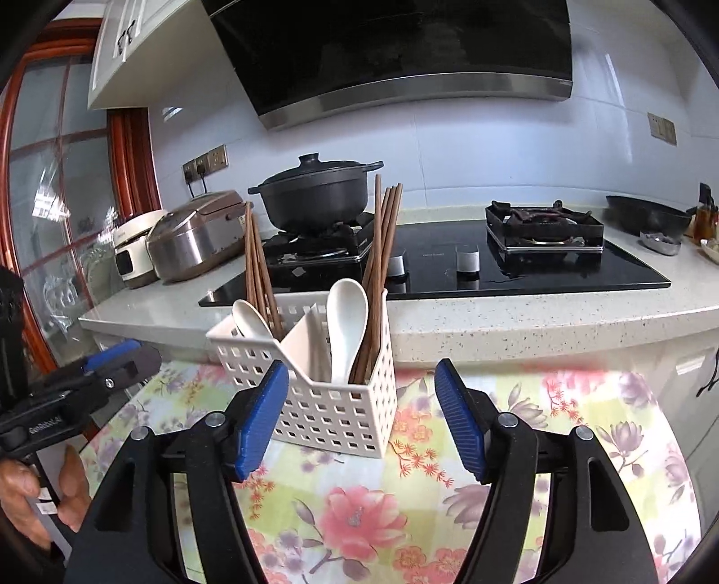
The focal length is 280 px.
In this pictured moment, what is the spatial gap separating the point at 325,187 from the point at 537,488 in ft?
1.718

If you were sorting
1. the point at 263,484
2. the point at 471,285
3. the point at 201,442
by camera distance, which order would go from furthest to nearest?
1. the point at 471,285
2. the point at 263,484
3. the point at 201,442

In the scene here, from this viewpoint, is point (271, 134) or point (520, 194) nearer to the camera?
point (520, 194)

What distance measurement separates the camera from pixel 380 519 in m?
0.177

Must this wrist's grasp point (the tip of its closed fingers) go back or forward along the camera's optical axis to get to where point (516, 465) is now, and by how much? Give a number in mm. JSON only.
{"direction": "back", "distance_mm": 73}

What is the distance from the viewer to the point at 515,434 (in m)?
0.067

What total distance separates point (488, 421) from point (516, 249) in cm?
41.6

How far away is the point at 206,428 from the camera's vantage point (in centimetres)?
7.1

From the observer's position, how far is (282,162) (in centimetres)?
82.3

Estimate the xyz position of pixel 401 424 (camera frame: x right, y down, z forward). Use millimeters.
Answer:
(44, 138, 277)

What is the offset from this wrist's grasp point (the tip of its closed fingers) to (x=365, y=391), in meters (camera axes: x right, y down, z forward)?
(0.002, 0.032, 0.063)

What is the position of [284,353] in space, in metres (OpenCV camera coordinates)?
(-0.056, 0.042, 0.195)

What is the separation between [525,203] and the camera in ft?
2.264

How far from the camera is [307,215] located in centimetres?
49.4

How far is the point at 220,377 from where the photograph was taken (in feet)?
1.310

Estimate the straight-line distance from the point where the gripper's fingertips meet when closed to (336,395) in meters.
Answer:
0.092

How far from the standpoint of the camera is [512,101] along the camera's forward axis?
562 mm

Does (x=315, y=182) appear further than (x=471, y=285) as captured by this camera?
Yes

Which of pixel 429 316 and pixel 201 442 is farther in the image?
pixel 429 316

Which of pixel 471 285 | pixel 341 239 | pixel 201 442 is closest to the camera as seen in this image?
pixel 201 442

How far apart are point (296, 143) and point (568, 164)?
863 millimetres

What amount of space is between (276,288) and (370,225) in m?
0.245

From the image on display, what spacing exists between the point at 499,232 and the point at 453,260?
12.7 cm

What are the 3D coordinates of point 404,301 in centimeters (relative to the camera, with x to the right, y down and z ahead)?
(5.2, 0.5, 33.2)

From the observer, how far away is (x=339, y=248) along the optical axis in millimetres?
509

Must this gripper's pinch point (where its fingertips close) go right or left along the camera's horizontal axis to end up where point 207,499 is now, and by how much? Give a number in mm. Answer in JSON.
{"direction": "left", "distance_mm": 39}

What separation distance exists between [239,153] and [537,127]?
0.991m
